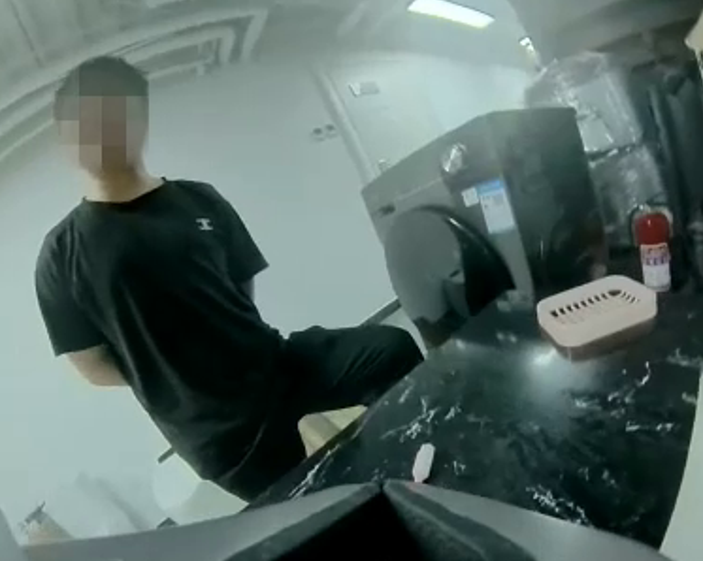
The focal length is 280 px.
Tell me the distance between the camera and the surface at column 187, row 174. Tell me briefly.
165.8 centimetres.
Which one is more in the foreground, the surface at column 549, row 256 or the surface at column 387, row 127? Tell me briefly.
The surface at column 549, row 256 is closest.
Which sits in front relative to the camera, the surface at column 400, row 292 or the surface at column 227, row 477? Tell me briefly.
That's the surface at column 227, row 477.
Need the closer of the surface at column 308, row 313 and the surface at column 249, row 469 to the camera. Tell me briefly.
That's the surface at column 249, row 469.
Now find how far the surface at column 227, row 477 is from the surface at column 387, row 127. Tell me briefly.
259.2 centimetres or so.
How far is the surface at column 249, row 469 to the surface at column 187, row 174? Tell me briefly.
Close to 174.9 centimetres.
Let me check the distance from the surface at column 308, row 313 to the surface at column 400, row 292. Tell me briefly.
I'd say 101.9 centimetres.
